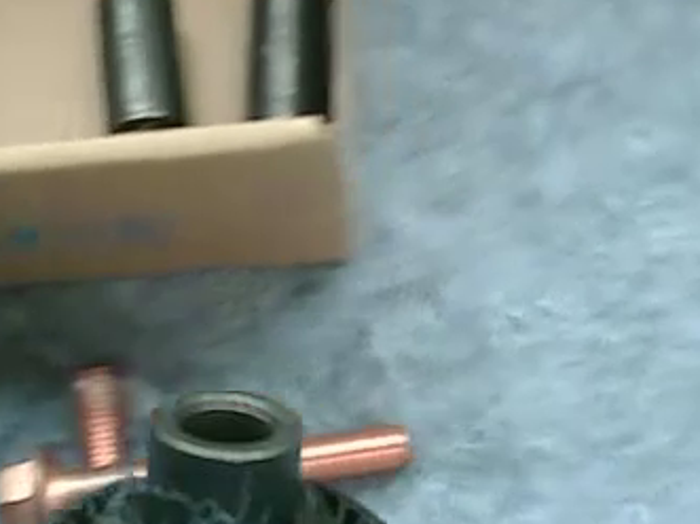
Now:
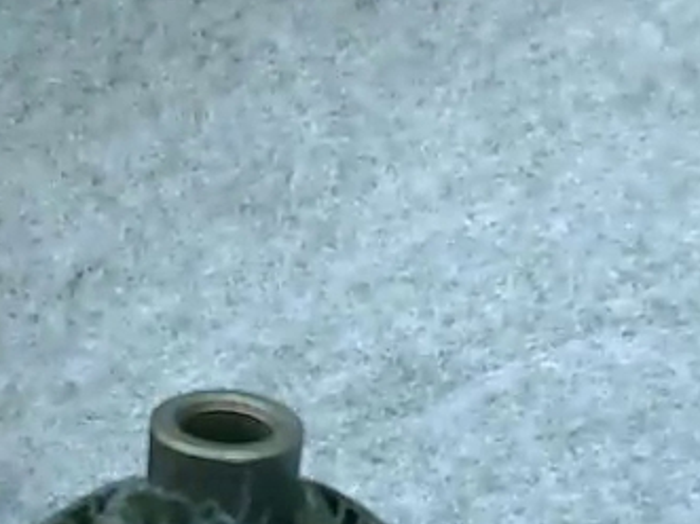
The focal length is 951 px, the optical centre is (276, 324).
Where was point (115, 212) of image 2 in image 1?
[630, 27]
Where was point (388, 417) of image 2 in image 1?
out of view
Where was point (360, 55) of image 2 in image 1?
out of view
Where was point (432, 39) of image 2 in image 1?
out of view
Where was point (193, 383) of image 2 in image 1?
[675, 240]
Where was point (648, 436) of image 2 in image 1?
out of view
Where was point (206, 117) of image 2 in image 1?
out of view
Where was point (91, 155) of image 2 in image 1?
out of view
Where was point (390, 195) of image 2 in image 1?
out of view
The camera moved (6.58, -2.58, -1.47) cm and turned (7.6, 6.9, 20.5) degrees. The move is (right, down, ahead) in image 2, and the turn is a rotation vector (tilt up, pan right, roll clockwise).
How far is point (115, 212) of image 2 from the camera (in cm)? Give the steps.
In image 1: (630, 27)
Lens distortion: small
Without the rotation = (630, 27) rotated by (-7.6, -6.9, -20.5) degrees = (401, 87)
Parallax in x = 401 - 115 = 286 px
Pixels from centre = 401 - 276 = 125 px
Depth = (focal length · move right - pixels from centre · move ahead) / parallax = (951 · 6.58 - 125 · (-1.47)) / 286 = (6257.58 - (-183.75)) / 286 = 6441.33 / 286 = 22.5 cm
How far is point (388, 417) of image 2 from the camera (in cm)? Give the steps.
In image 1: out of view, so can't triangulate
Depth by eye ≈ 19.5 cm
